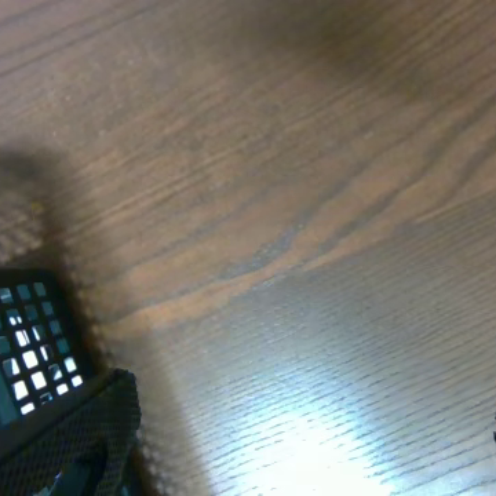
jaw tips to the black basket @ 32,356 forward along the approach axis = 120mm
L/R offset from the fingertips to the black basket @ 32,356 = left 153mm
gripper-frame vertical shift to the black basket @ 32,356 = down 82mm
